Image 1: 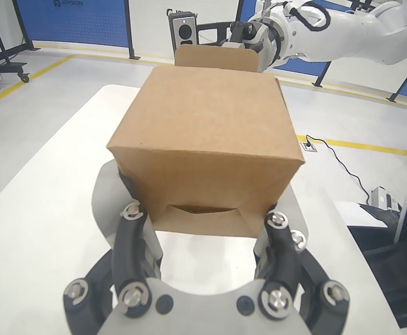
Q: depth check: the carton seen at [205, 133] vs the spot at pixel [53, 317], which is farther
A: The spot at pixel [53, 317] is the more distant one.
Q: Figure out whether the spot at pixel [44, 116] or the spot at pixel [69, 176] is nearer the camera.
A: The spot at pixel [69, 176] is the nearer one.
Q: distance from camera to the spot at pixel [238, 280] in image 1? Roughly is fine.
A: Approximately 10 inches.
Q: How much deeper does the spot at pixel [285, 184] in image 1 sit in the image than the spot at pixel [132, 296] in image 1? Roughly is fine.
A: That's about 1 inch.
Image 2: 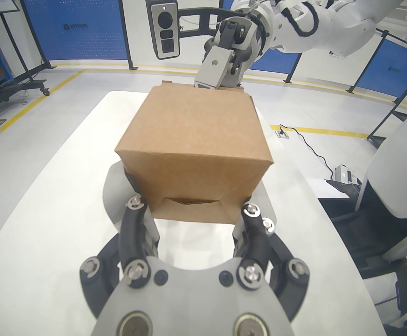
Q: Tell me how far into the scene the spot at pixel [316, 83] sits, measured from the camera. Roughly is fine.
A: About 111 inches from the camera.
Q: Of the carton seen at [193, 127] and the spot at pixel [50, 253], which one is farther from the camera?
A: The spot at pixel [50, 253], by depth.
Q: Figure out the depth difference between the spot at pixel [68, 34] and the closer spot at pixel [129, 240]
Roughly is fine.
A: By about 84 inches.
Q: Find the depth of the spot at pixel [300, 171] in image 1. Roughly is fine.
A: 17 inches.
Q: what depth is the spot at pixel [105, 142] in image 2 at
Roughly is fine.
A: It's 15 inches away.
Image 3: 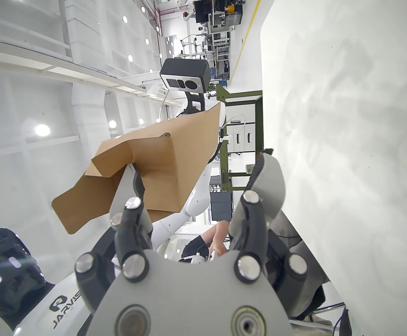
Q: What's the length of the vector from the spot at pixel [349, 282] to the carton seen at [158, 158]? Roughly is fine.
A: That's roughly 13 inches.
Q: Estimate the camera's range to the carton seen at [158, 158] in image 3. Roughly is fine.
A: The depth is 5 inches.
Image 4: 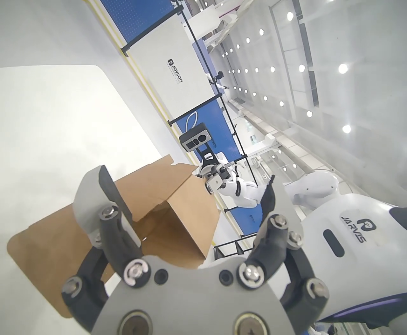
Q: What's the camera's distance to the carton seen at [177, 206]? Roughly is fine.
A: About 7 inches from the camera.
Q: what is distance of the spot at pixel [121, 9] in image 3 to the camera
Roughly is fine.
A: It's about 164 inches away.
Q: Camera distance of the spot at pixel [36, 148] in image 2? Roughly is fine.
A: I'd say 47 inches.
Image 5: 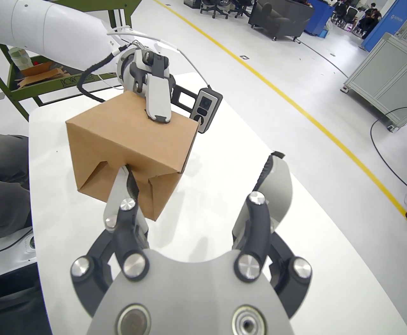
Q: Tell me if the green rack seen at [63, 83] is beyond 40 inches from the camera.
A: No.
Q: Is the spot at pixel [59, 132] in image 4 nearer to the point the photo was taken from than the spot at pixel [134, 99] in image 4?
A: Yes.
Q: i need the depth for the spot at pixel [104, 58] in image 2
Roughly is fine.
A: It's about 99 inches away.
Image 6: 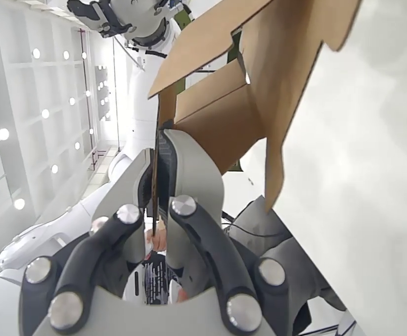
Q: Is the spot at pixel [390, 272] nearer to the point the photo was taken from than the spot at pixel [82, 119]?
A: Yes.
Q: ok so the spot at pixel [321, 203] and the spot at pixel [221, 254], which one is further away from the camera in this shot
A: Looks like the spot at pixel [321, 203].
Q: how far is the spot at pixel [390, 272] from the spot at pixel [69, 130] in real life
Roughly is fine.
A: ~246 inches
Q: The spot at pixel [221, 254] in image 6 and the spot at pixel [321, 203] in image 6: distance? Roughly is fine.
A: 13 inches
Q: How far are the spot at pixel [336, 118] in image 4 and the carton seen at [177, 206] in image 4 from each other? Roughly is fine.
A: It's about 243 inches.
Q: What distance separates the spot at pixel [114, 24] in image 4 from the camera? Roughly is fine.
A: 89 inches from the camera.
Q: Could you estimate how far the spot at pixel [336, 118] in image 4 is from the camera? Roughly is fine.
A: Its depth is about 170 inches.
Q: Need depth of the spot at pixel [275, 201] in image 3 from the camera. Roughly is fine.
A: 3 inches.
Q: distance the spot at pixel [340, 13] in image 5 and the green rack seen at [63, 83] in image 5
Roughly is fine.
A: About 238 inches apart.
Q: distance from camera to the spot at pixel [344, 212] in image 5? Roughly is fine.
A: Estimated at 43 inches.
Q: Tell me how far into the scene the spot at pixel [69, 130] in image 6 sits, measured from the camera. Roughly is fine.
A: 211 inches or so.
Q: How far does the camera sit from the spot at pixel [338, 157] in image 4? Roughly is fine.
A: I'd say 180 inches.
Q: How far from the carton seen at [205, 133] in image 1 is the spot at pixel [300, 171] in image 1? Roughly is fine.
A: Looks like 17 inches.
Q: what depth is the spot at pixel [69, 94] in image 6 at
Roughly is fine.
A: It's about 206 inches away.
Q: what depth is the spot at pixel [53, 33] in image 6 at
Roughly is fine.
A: Approximately 175 inches.
